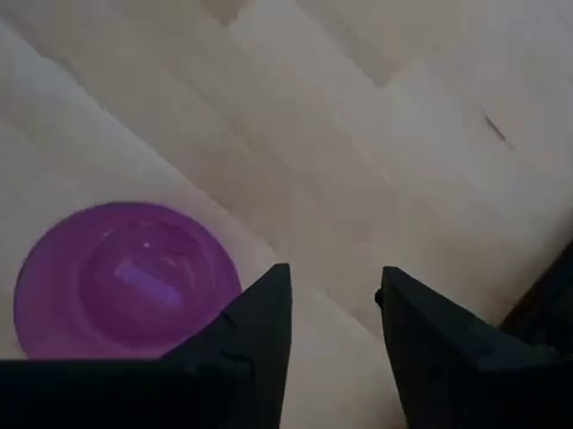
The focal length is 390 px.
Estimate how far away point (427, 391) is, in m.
0.075
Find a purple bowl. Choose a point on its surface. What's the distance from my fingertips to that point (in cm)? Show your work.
Where the fingertips would meet: pixel (334, 282), depth: about 10.9 cm
Purple bowl: pixel (128, 280), depth: about 26.2 cm
Forward = object depth - fingertip depth = 26.2 - 10.9 = 15.3 cm
Right of the fingertips: about -12.5 cm
Down from the fingertips: about 2.5 cm
Total distance = sqrt(forward^2 + right^2 + down^2) = sqrt(15.3^2 + (-12.5)^2 + 2.5^2) = 19.9 cm
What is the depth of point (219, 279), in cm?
27.2
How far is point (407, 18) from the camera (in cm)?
26.7
